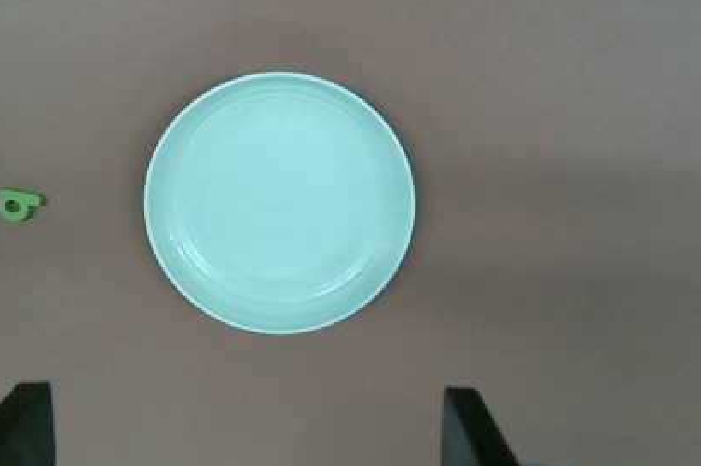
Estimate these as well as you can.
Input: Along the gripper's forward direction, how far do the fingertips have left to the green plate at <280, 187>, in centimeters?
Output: 34.4
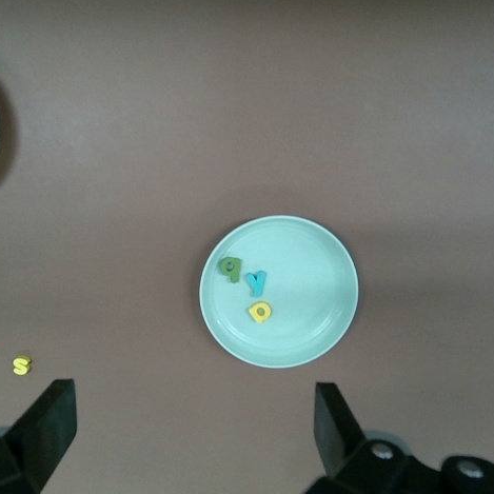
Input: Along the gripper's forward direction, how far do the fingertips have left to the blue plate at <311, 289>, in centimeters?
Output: 36.3
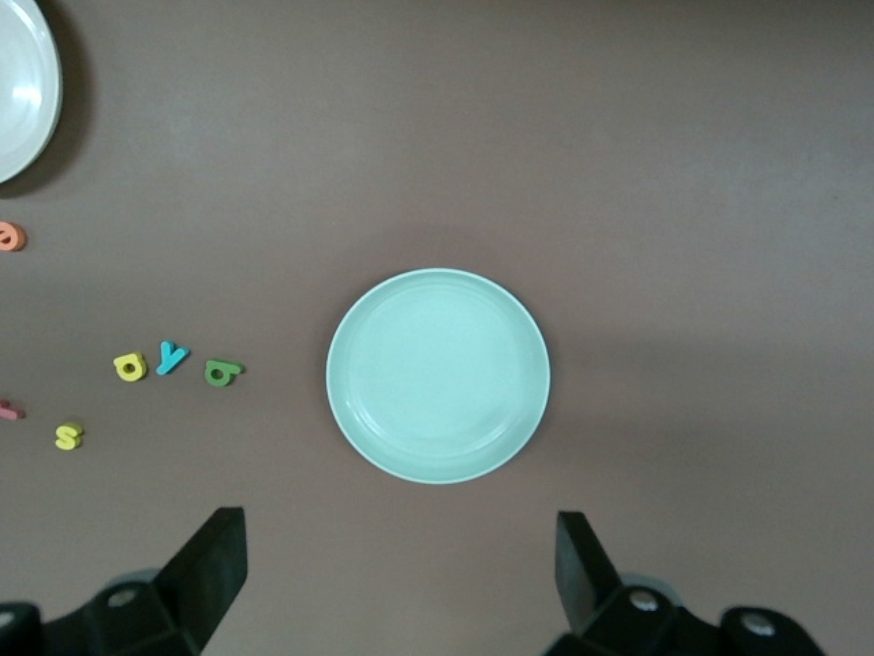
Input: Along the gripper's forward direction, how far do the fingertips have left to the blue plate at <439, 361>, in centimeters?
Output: 32.6
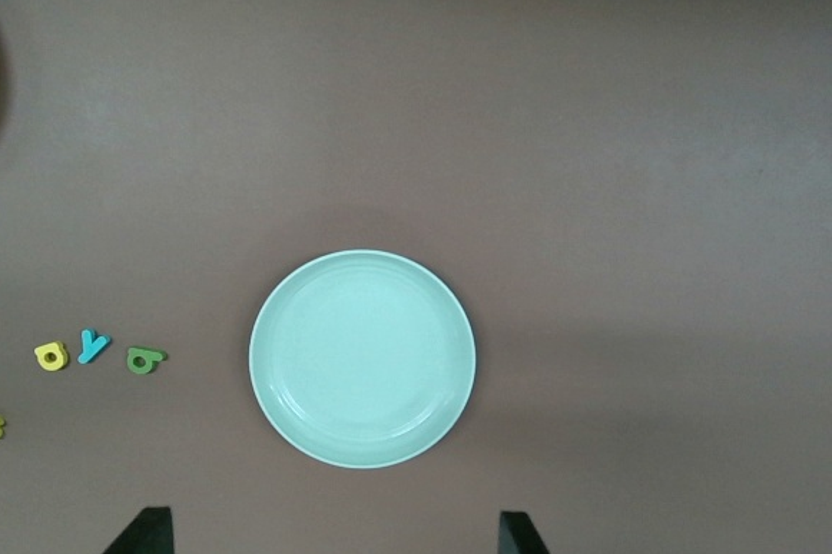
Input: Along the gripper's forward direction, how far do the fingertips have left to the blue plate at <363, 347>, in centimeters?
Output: 34.5
